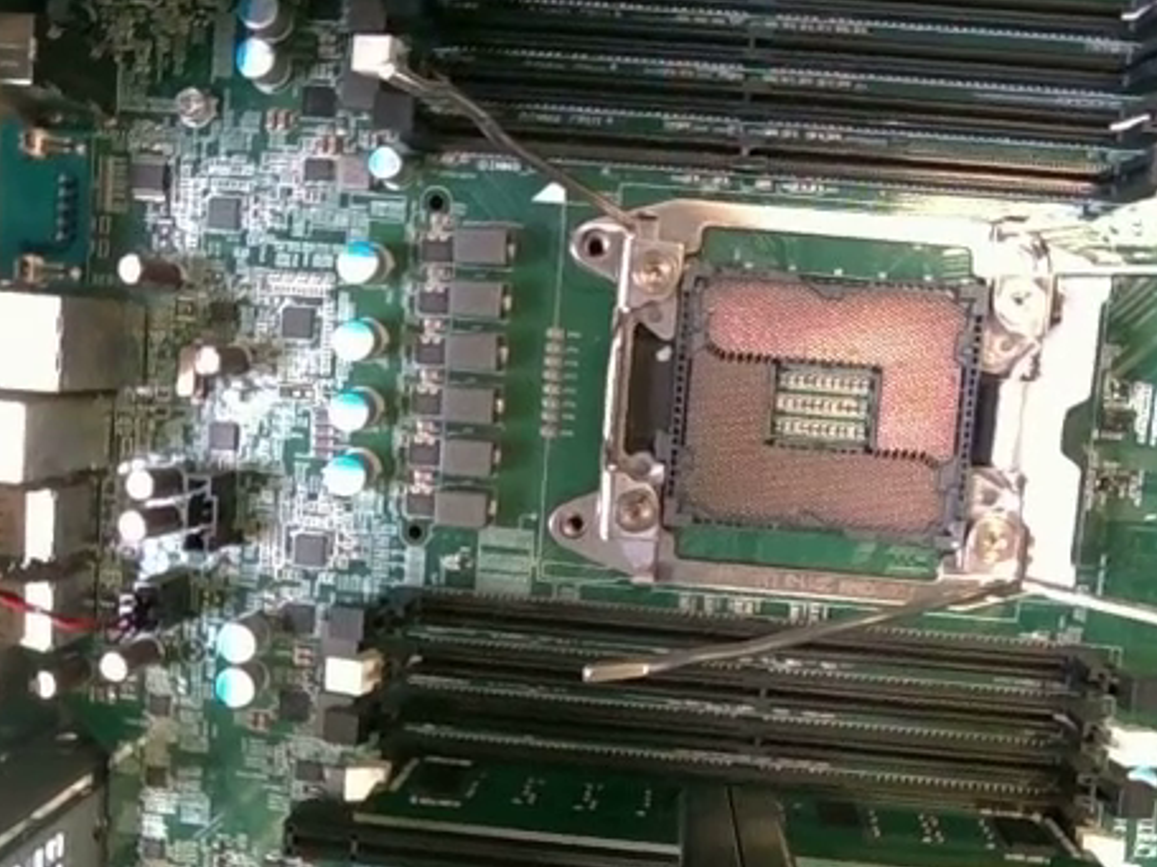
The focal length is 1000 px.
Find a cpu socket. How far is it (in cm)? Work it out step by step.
Location: (827, 430)
Edge pixels: (608, 386), (1065, 420)
Span in the image = √((1065 − 608)² + (420 − 386)²) = 458 px
True span ≈ 8.7 cm
Depth = focal length × true span / span in the image = 1000 × 8.7 / 458 = 19.0 cm
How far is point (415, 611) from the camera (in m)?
0.20
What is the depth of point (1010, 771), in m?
0.20
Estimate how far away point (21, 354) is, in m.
0.18
